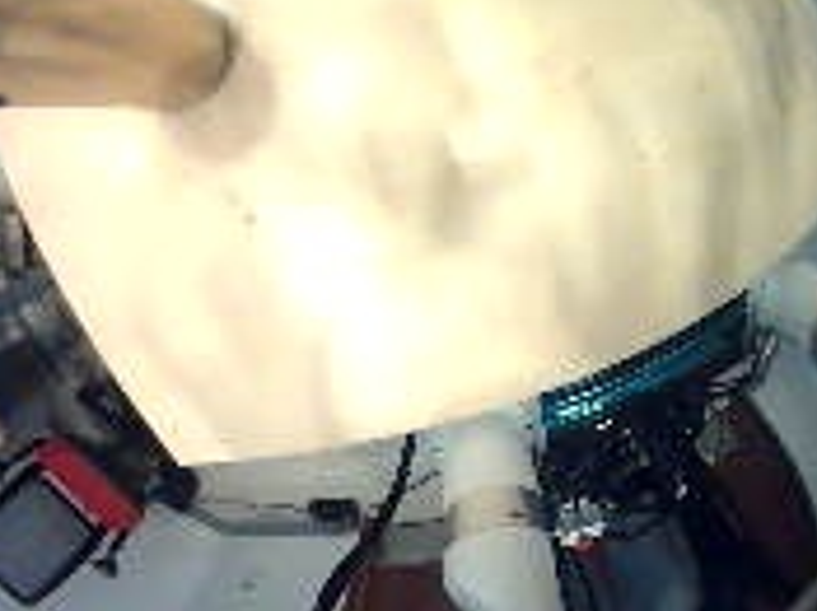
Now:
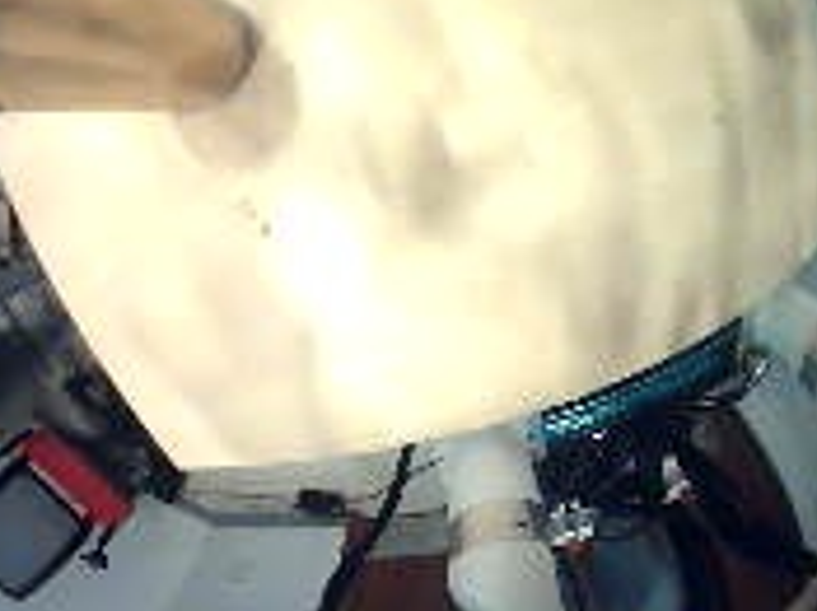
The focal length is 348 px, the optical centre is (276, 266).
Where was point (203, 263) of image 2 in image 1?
[199, 256]
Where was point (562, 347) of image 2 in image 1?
[559, 327]
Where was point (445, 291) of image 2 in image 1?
[433, 275]
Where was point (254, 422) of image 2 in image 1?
[253, 414]
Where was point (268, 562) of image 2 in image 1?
[280, 570]
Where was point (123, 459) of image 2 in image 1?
[135, 467]
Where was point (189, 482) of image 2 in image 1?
[200, 491]
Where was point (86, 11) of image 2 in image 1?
[77, 17]
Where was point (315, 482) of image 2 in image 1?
[325, 490]
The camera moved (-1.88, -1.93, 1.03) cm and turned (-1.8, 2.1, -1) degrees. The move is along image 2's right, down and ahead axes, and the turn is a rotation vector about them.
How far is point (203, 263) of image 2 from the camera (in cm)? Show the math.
Match in image 1: (199, 256)
Lens distortion: small
With the camera's turn undone = (199, 256) rotated by (1.8, -2.1, 1) degrees = (186, 243)
Disparity in y = 243 - 263 = -20 px
Pixels from centre = 243 - 266 = -23 px
Depth = (focal length * move down - pixels from centre * move ahead) / disparity = (348 * (-1.93) - (-23) * 1.03) / (-20) = (-671.64 - (-23.69)) / (-20) = -647.95 / (-20) = 32.4 cm
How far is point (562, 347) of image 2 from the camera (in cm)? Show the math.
Match in image 1: (559, 327)
Lens distortion: too large to triangulate
Depth by eye ~ 25.0 cm
